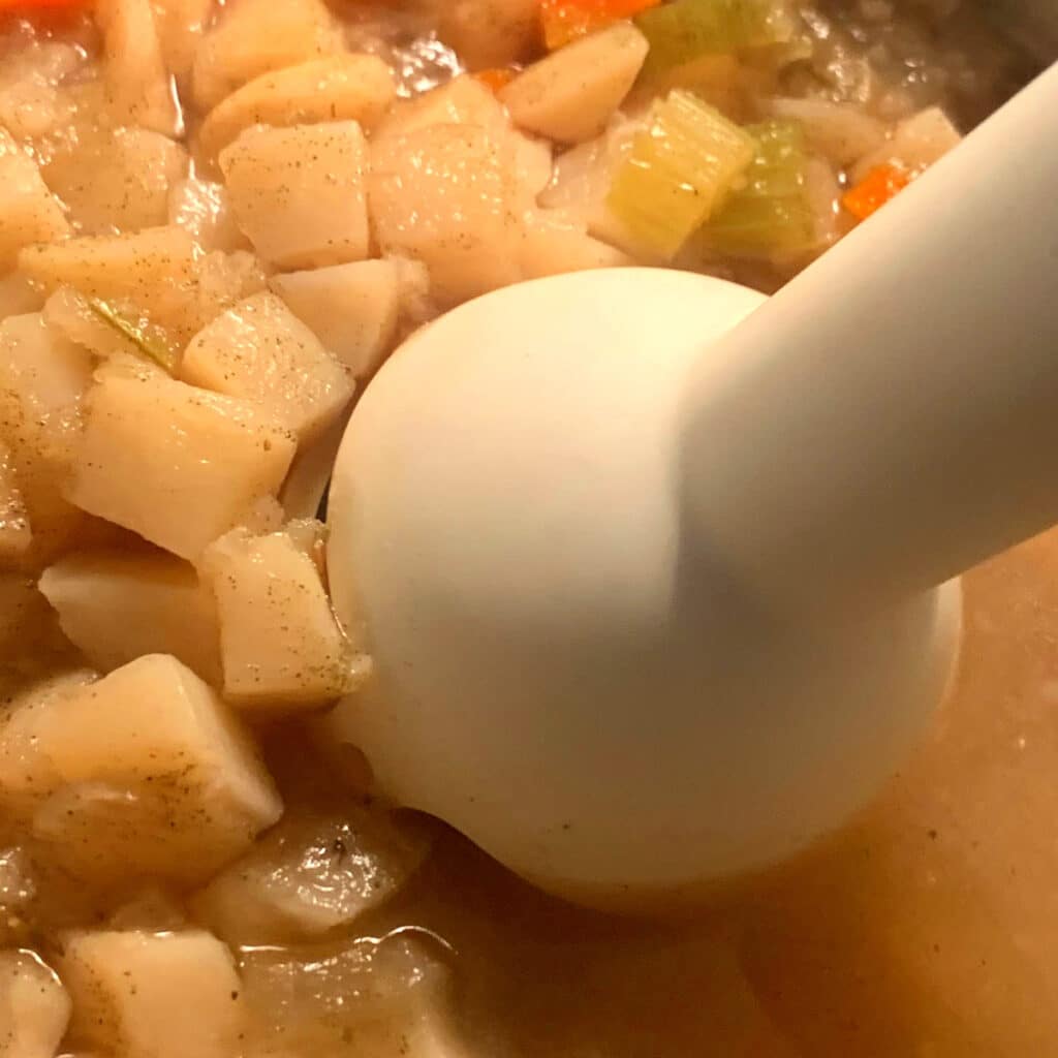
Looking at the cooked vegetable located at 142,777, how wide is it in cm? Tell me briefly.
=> Roughly 2.2 centimetres.
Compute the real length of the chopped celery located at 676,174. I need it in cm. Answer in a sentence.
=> I make the chopped celery located at 676,174 about 1.8 centimetres.
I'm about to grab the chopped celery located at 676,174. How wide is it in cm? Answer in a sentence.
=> I'd put it at 1.2 centimetres.
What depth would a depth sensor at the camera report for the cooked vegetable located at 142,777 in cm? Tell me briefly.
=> Roughly 19.4 centimetres.
